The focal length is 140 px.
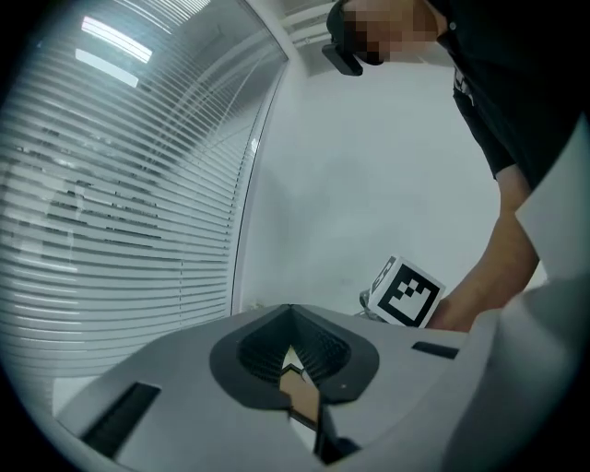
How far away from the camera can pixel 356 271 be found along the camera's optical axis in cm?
52.9

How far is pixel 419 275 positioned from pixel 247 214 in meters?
0.460

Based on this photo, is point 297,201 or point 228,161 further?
point 297,201

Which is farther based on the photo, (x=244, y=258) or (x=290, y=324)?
(x=244, y=258)

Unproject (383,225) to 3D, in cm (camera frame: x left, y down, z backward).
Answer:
(-35.8, -4.2, -50.6)

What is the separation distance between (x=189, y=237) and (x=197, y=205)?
3.47 inches

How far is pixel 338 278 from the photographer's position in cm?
55.5

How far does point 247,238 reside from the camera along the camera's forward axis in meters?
0.460

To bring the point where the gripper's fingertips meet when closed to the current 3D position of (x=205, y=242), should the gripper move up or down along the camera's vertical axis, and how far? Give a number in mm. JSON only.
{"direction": "up", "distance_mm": 33}

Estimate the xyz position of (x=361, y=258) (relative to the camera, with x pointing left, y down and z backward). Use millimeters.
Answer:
(-273, 93, -526)

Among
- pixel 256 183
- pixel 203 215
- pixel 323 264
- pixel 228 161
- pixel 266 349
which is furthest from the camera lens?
pixel 323 264

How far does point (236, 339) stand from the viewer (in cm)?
5.4

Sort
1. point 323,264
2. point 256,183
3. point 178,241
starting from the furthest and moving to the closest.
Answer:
point 323,264, point 256,183, point 178,241

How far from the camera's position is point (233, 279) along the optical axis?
16.57 inches

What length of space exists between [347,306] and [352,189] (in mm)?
507

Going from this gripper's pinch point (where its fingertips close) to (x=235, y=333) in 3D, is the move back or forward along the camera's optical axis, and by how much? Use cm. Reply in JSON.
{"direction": "back", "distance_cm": 5.1}

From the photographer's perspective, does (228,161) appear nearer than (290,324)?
No

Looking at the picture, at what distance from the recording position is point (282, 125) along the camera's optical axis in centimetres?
62.5

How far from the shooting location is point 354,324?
0.227ft

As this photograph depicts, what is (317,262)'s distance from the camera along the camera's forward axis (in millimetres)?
605

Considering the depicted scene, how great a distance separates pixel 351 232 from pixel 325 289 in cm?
26.5

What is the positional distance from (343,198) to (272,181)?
322mm

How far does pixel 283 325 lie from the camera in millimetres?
89

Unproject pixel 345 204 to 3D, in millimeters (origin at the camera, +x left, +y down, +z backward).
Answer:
(-223, -139, -583)

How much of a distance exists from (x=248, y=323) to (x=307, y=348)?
0.143 ft

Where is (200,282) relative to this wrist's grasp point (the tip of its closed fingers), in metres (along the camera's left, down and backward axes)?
(0.268, 0.076, -0.222)

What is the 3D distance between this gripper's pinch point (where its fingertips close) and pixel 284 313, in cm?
2.4
